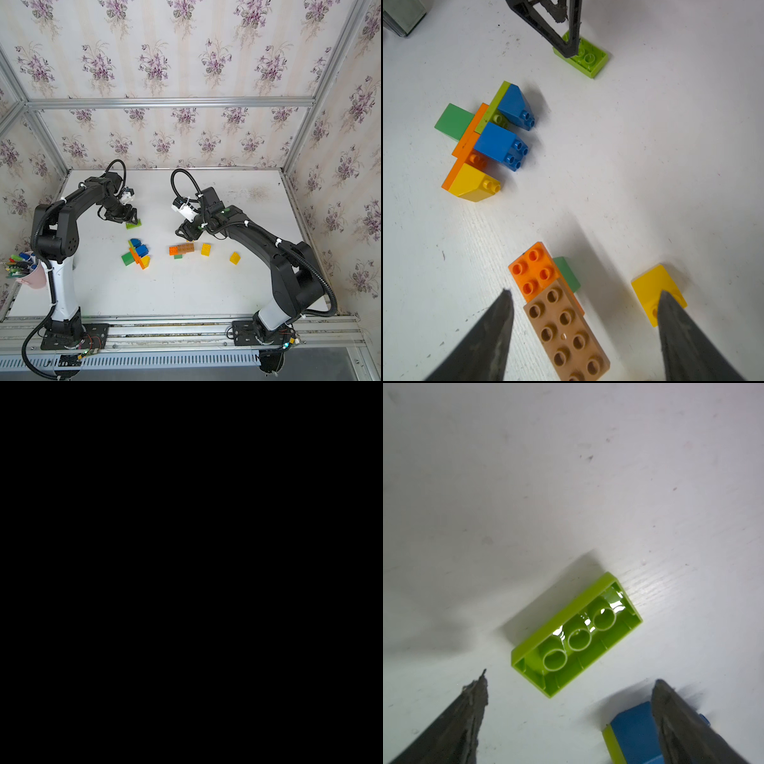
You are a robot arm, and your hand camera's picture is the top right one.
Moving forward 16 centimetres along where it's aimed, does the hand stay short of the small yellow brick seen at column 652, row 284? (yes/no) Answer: No.
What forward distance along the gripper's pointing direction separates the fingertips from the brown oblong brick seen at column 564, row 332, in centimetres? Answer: Roughly 3.6 centimetres.
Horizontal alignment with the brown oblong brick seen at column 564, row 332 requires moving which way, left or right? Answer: Left.
